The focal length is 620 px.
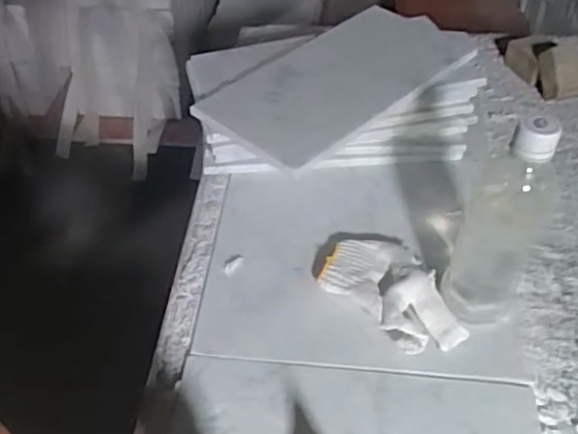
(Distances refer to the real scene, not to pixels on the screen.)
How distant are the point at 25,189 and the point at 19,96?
26.4 cm

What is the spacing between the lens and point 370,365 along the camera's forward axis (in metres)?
0.550

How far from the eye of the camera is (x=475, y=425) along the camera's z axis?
20.19 inches

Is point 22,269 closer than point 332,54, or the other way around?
point 332,54

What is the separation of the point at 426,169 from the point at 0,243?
147.3 centimetres

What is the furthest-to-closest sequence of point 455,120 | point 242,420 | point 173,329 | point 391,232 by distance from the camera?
1. point 455,120
2. point 391,232
3. point 173,329
4. point 242,420

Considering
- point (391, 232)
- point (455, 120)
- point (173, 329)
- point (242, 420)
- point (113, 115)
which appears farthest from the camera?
point (113, 115)

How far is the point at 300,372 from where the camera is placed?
0.546 metres

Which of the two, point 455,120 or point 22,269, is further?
point 22,269

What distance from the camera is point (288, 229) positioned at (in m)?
0.667

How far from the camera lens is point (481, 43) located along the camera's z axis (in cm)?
96.3

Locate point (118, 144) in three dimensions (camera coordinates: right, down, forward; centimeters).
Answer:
(-49.1, -20.7, 179.6)

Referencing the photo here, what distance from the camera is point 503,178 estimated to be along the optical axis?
527mm

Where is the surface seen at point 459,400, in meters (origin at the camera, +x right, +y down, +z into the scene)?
(0.146, 0.157, 0.528)

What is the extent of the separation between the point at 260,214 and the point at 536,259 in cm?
29.6

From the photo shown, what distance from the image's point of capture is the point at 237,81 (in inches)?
27.94

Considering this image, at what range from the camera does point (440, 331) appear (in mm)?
562

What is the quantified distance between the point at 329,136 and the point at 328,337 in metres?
0.197

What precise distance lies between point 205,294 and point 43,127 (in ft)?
4.565

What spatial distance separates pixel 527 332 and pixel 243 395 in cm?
27.6

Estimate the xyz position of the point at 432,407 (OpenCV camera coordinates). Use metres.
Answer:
(0.122, 0.162, 0.523)

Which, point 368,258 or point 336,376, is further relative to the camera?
point 368,258

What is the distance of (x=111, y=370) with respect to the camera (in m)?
1.826
